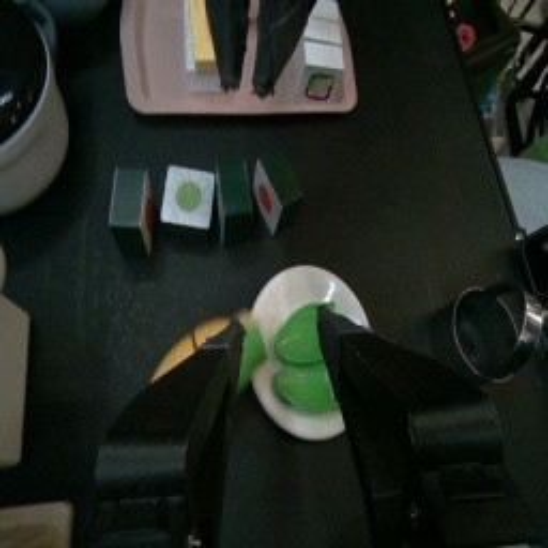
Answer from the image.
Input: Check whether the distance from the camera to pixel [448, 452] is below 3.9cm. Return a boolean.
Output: False
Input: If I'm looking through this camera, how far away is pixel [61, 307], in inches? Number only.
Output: 9.7
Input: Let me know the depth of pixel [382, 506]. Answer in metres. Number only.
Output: 0.099
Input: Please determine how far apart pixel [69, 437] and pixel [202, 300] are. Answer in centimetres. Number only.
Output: 11.4
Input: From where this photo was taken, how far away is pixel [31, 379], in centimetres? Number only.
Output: 23.3
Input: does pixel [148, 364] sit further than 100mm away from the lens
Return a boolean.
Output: True
